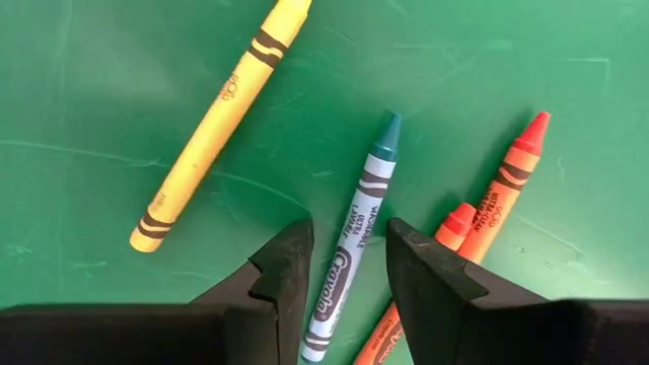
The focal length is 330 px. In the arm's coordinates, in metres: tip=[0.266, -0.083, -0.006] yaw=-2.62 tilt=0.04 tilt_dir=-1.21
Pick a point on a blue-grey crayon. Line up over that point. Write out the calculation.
Blue-grey crayon: pixel (362, 207)
Spot straight below the gripper: (353, 236)
Gap right in the image ≈ 0.002 m
Gap up in the image ≈ 0.010 m
Image right, in the arm's axes = (cos(yaw), sin(yaw)) = (cos(-2.62), sin(-2.62)) = (-0.867, -0.498)
Image up, in the arm's axes = (-sin(yaw), cos(yaw)) = (0.498, -0.867)
Move = gap right × image right + gap up × image up = 0.002 × (-0.867, -0.498) + 0.010 × (0.498, -0.867) = (0.003, -0.010) m
Target = tip + move = (0.266, -0.083) + (0.003, -0.010) = (0.269, -0.093) m
Length of the move = √(0.003² + (-0.010)²) = 0.010 m
Already lined up (within 0.02 m)? 0.010 < 0.02, so yes
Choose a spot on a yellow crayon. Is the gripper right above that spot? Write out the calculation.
Yellow crayon: pixel (219, 121)
Spot straight below the gripper: (353, 236)
Gap right in the image ≈ -0.038 m
Gap up in the image ≈ 0.038 m
Image right, in the arm's axes = (cos(yaw), sin(yaw)) = (cos(-2.62), sin(-2.62)) = (-0.867, -0.498)
Image up, in the arm's axes = (-sin(yaw), cos(yaw)) = (0.498, -0.867)
Move = gap right × image right + gap up × image up = -0.038 × (-0.867, -0.498) + 0.038 × (0.498, -0.867) = (0.052, -0.014) m
Target = tip + move = (0.266, -0.083) + (0.052, -0.014) = (0.318, -0.097) m
Length of the move = √(0.052² + (-0.014)²) = 0.054 m
Lined up (within 0.02 m)? 0.054 ≥ 0.02, so no
